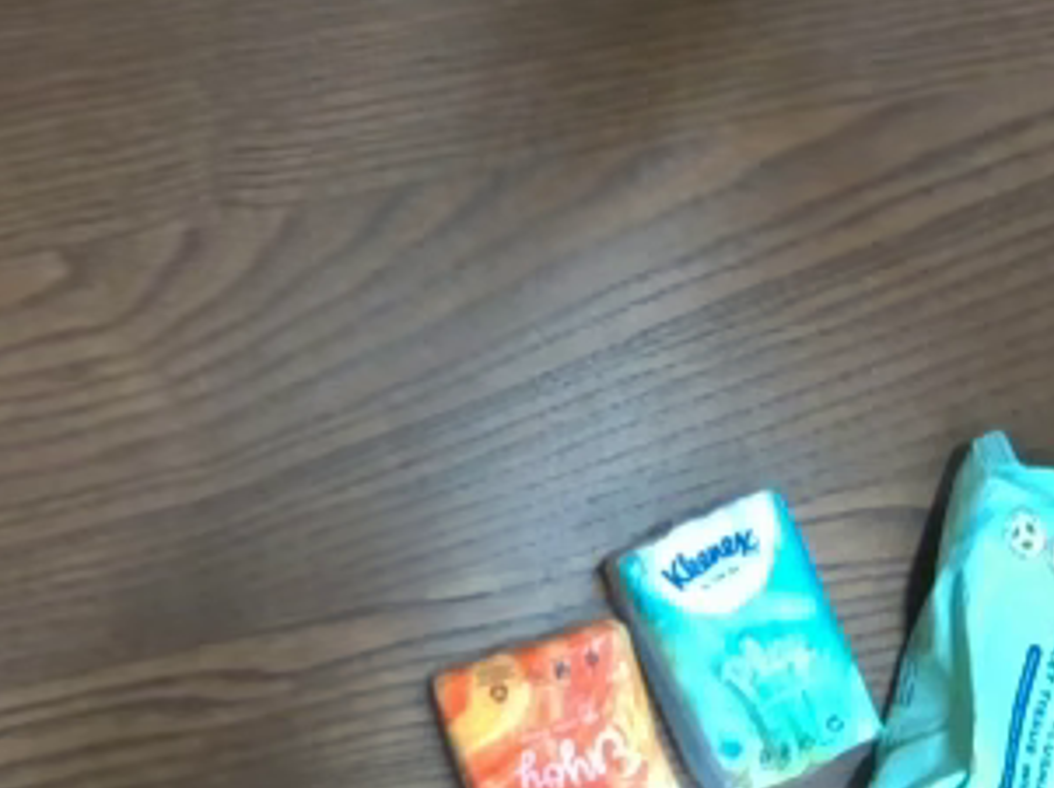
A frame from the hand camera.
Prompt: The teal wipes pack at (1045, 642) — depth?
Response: 31.5cm from the camera.

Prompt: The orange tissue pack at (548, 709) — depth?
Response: 29.3cm from the camera.

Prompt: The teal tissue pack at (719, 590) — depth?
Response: 30.3cm from the camera.

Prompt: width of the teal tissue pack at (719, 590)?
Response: Close to 5.1cm.

